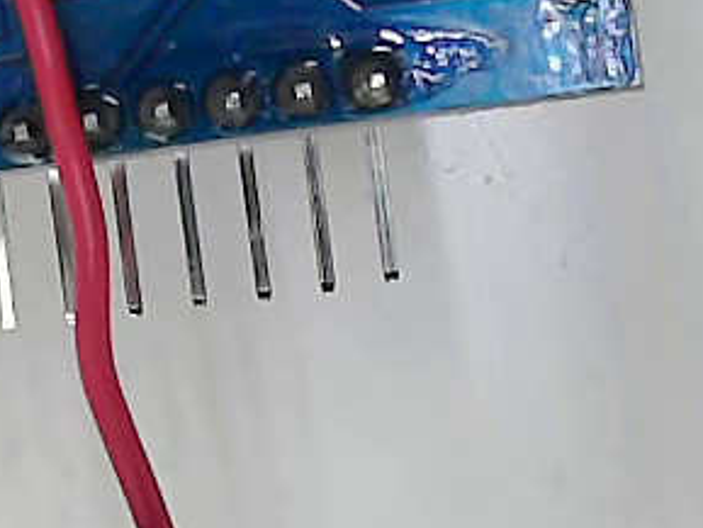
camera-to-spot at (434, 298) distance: 209 mm.
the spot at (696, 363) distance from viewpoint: 211 mm.
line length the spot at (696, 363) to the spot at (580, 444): 18 mm.
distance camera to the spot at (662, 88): 208 mm.
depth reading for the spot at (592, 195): 209 mm.
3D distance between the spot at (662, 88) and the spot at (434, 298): 39 mm.
